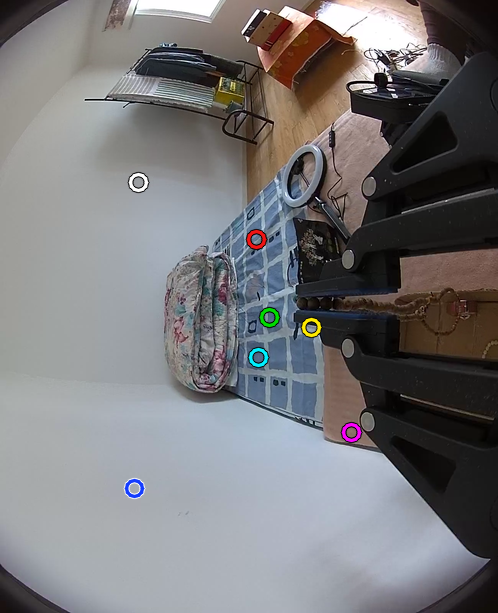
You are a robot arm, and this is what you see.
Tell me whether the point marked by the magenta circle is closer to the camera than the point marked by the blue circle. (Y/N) N
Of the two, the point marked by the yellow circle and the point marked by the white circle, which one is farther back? The point marked by the white circle is deeper.
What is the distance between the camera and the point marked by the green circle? 36.7 in from the camera.
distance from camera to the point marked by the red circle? It's roughly 42.1 in from the lens.
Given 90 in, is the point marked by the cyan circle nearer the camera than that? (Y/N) Y
